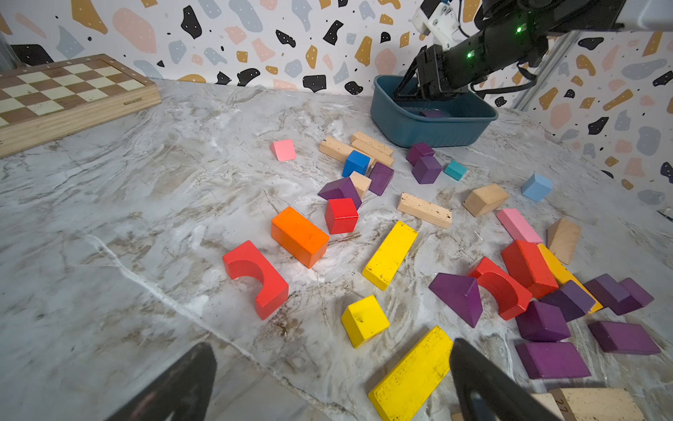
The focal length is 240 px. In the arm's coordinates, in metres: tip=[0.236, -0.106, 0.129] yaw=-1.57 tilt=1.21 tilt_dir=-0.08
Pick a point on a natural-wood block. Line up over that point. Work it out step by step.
Natural-wood block: at (583, 404)
Where the gripper would land: (302, 395)
Error right in the picture ≈ 0.242 m
Error up in the picture ≈ -0.002 m
Picture right, in the arm's axes = (cos(yaw), sin(yaw)) = (cos(-1.57), sin(-1.57)) = (0.001, -1.000)
Picture up, in the arm's axes = (-sin(yaw), cos(yaw)) = (1.000, 0.001)
Move = error right × picture right + error up × picture up = 0.242 × (0.001, -1.000) + (-0.002) × (1.000, 0.001) = (-0.002, -0.242) m
Target = tip + move = (0.236, -0.106) + (-0.002, -0.242) = (0.234, -0.348) m
Distance to move = √((-0.002)² + (-0.242)²) = 0.242 m
Lined up to begin with (within 0.02 m)? 0.242 ≥ 0.02, so no
